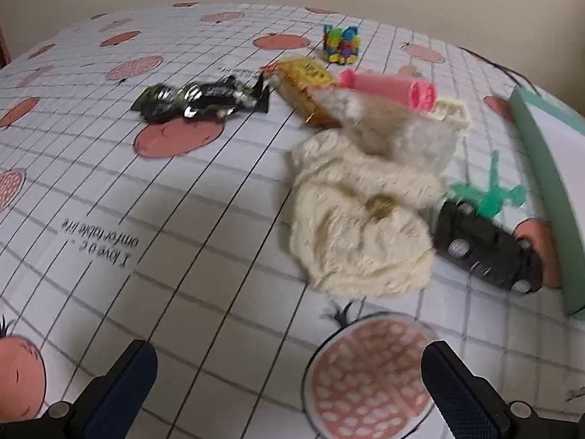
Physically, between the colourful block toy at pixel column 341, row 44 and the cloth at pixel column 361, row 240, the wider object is the cloth.
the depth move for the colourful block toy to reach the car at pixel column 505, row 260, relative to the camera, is closer
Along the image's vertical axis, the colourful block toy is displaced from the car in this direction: up.
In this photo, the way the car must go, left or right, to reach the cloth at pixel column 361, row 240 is left.
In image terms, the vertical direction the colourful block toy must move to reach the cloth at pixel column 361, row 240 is down.
